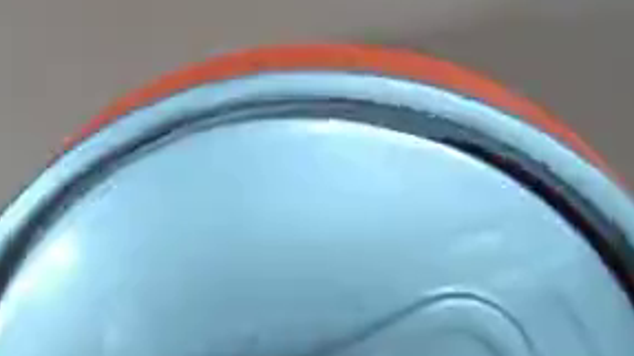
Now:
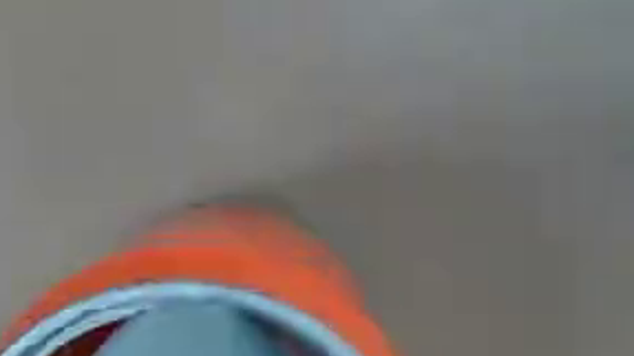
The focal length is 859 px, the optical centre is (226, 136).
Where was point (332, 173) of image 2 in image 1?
[523, 16]
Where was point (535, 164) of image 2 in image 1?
out of view
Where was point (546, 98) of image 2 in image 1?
out of view
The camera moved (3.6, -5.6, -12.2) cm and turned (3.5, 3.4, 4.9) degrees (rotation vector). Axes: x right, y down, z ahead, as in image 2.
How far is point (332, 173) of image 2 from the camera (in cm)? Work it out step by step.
In image 1: (523, 16)
Lens distortion: small
With the camera's turn undone = (523, 16) rotated by (-3.5, -3.4, -4.9) degrees = (456, 49)
Shift in x = 456 - 332 = 124 px
Pixels from centre = 456 - 226 = 230 px
Depth = (focal length * move right - pixels from centre * move ahead) / shift = (859 * 3.6 - 230 * (-12.2)) / 124 = (3092.4 - (-2806)) / 124 = 5898.4 / 124 = 47.6 cm
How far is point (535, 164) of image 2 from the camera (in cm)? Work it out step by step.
In image 1: out of view, so can't triangulate
Depth by eye: about 46.3 cm
